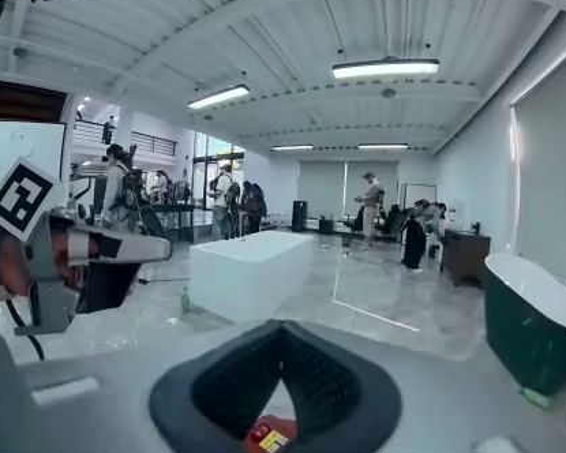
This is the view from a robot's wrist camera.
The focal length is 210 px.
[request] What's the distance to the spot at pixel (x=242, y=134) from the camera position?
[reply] approximately 4.892 metres
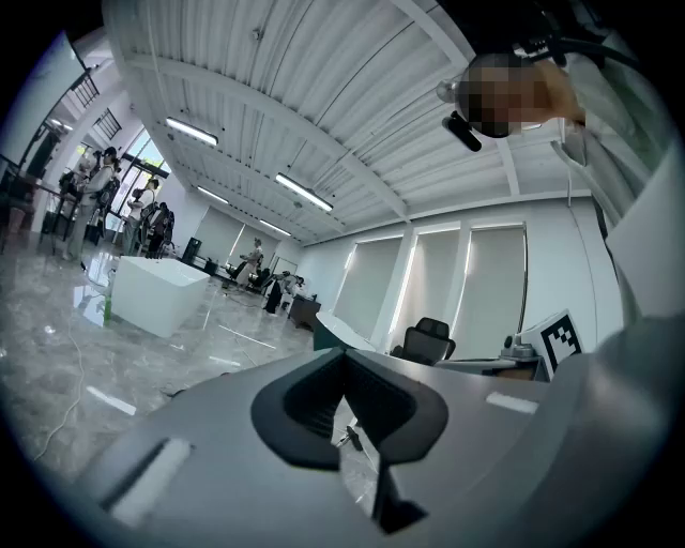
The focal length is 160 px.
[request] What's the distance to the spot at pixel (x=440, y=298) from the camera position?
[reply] approximately 2.059 metres
